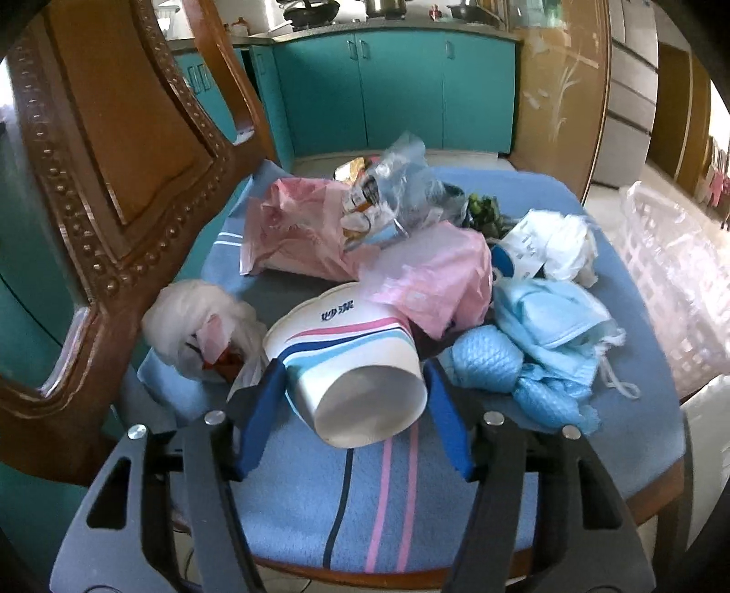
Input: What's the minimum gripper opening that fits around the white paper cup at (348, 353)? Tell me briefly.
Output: I'd put it at 5.9 cm.
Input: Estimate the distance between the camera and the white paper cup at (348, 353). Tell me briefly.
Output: I'd say 10.8 cm.
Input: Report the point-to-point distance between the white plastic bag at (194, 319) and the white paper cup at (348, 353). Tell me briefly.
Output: Straight line: 9.5 cm.
